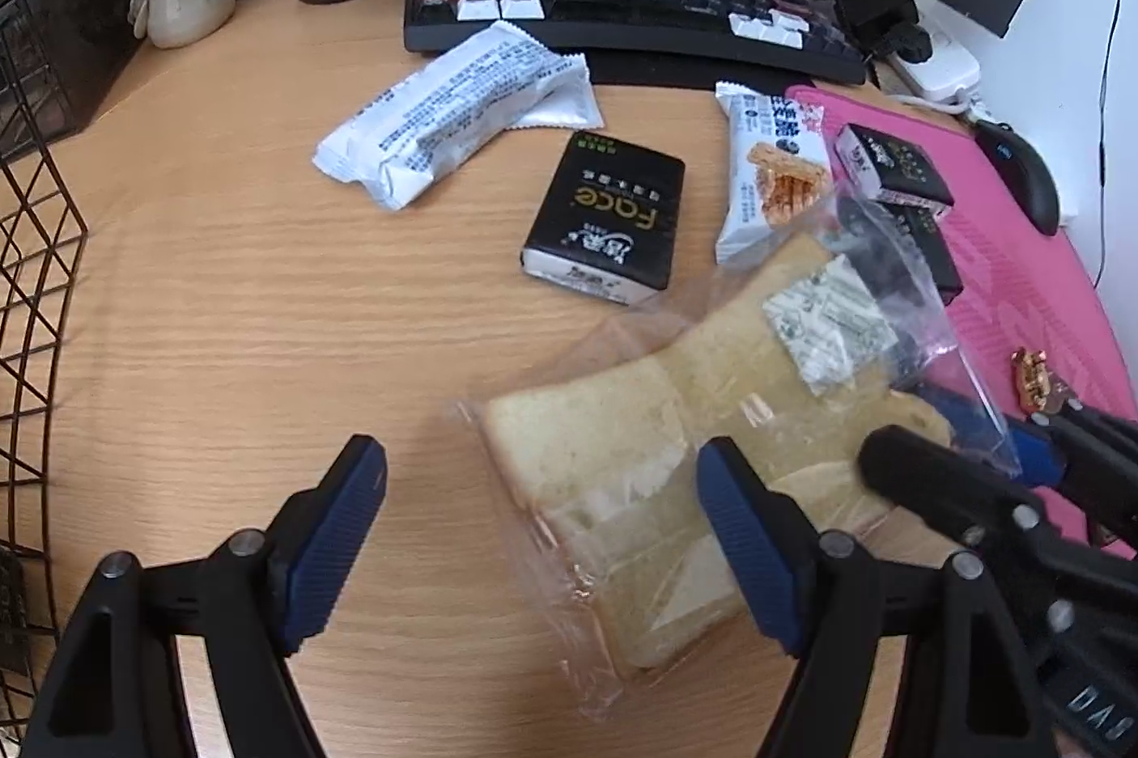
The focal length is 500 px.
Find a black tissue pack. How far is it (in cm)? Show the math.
Position in the image: (605, 220)
Opposite edges: (544, 198), (675, 240)
Span in the image = sqrt((675 - 544)**2 + (240 - 198)**2) = 138 px
Real span ~ 4.6 cm
Depth = focal length * real span / span in the image = 500 * 4.6 / 138 = 16.7 cm
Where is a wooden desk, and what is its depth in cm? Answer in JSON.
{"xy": [261, 309], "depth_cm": 15.5}
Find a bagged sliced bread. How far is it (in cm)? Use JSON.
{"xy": [626, 471], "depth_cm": 10.8}
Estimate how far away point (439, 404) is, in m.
0.145
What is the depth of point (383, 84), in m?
0.223
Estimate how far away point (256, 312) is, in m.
0.154
